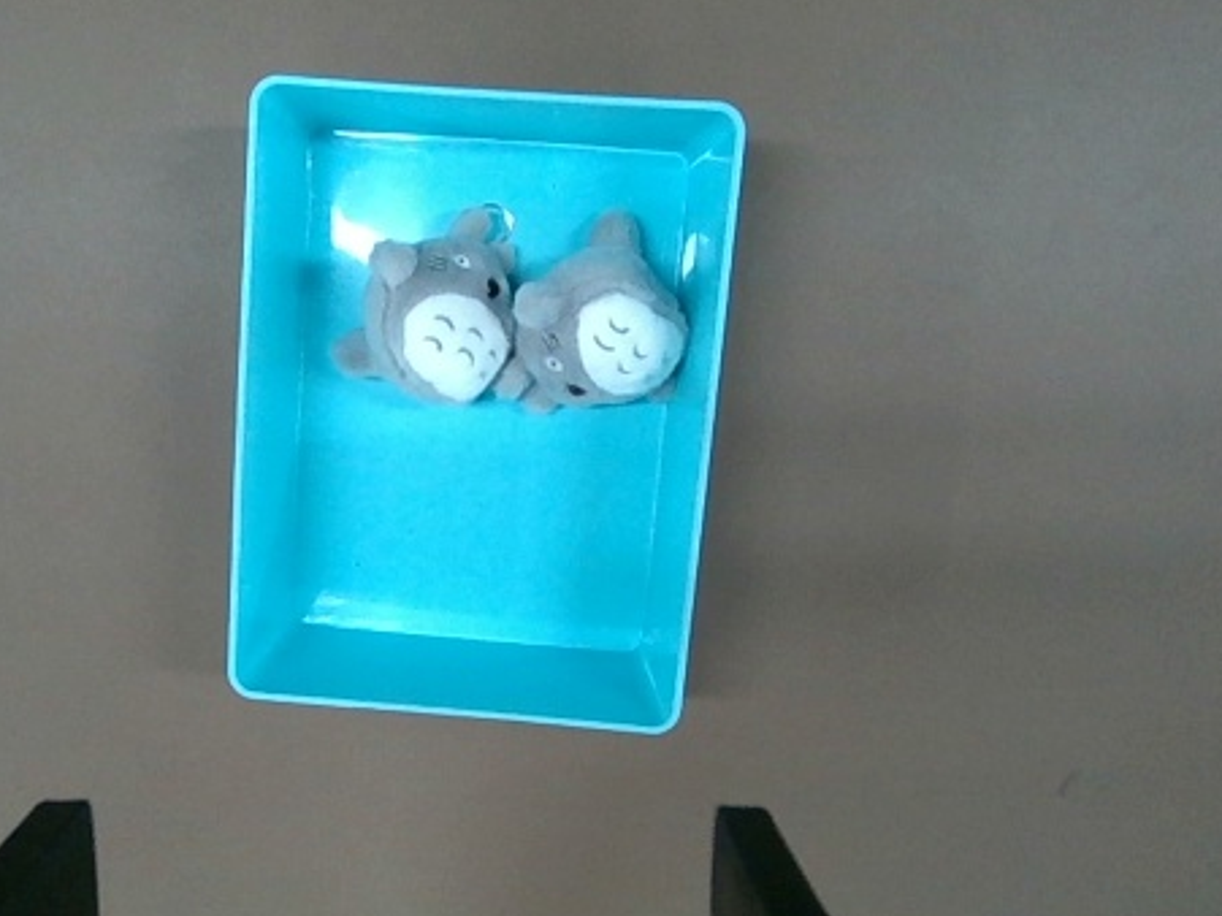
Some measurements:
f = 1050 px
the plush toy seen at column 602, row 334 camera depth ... 21.6 inches
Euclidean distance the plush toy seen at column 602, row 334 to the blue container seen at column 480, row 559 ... 6.8 inches
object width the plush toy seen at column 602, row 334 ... 3.4 inches
